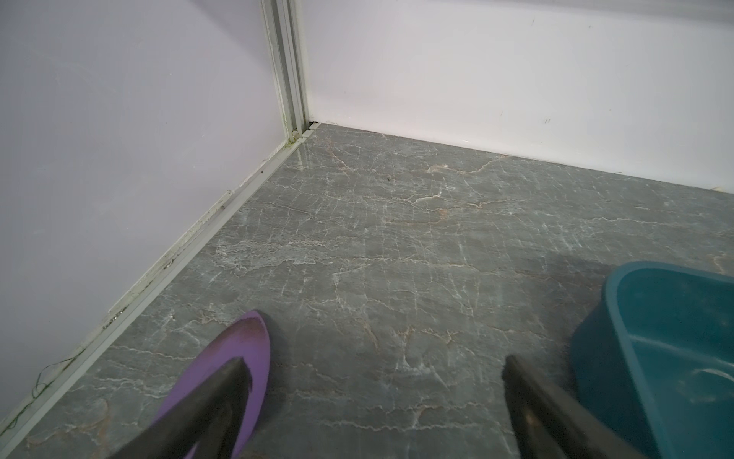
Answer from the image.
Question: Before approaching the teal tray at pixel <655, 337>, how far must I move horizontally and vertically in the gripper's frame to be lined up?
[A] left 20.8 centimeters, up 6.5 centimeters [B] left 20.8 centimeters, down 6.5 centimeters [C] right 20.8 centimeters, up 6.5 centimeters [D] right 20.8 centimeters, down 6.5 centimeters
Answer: [D] right 20.8 centimeters, down 6.5 centimeters

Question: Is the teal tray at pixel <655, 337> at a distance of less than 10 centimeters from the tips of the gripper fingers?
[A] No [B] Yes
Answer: [A] No

